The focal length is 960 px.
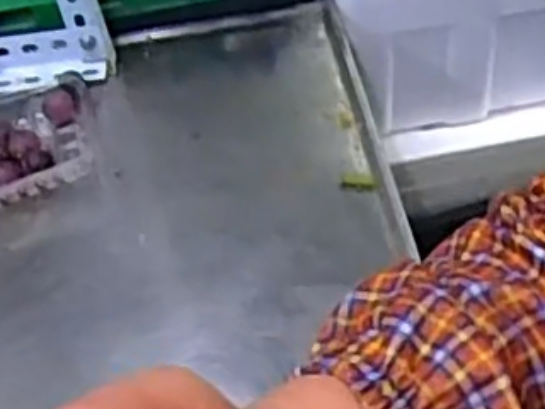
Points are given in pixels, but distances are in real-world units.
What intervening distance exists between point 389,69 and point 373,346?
1.919ft

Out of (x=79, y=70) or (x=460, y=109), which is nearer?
(x=79, y=70)

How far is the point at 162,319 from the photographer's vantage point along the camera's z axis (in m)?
0.628

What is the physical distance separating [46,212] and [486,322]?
1.469 feet

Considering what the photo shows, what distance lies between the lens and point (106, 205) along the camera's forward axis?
2.294 feet

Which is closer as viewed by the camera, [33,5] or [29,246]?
[29,246]

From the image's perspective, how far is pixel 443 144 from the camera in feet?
3.000

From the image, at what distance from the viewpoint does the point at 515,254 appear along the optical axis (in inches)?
14.04

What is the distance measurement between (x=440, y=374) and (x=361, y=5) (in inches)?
21.97

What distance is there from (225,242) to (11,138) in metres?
0.191

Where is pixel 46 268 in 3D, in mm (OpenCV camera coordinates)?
(-157, 44, 673)

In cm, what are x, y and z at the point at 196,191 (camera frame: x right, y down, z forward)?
(-5.5, -0.9, 69.9)

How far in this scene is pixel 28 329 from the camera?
641 millimetres

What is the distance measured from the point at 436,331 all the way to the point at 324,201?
1.159 feet

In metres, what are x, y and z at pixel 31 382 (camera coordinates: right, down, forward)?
(-0.151, 0.111, 0.609)

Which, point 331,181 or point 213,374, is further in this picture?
point 331,181

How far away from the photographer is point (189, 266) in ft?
2.138

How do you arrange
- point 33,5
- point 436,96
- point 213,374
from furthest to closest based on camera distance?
point 436,96
point 33,5
point 213,374

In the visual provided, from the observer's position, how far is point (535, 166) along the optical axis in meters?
0.941

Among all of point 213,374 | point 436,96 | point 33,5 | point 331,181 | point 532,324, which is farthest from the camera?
point 436,96

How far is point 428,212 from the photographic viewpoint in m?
0.956

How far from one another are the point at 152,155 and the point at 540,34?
1.245ft

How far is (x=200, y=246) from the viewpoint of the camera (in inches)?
26.06
